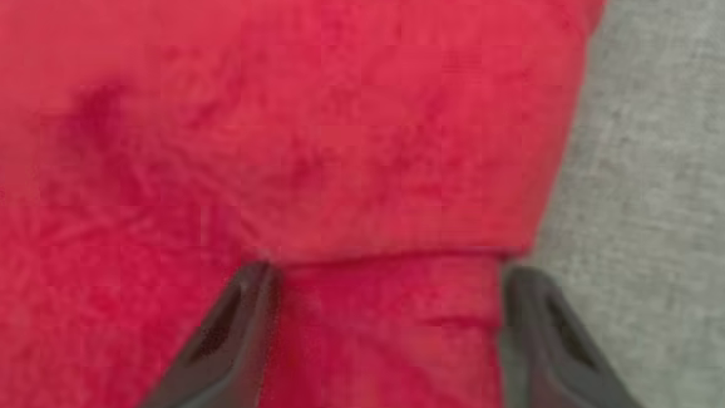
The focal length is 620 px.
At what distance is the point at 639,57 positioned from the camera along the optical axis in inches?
4.06

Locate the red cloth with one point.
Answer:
(99, 119)

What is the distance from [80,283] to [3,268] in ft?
0.047

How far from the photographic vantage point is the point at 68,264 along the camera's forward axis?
0.364ft

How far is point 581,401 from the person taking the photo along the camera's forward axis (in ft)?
0.251

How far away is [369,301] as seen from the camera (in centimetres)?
9.8

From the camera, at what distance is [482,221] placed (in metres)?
0.093

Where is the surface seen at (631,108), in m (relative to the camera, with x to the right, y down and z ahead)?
(0.045, -0.016, 0.101)

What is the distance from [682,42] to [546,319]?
54 mm

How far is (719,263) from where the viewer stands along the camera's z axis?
0.298 ft

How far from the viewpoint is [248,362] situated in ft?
0.285

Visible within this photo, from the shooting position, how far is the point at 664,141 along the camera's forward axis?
0.098 meters

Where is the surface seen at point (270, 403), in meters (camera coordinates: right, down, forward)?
(-0.015, 0.032, 0.097)
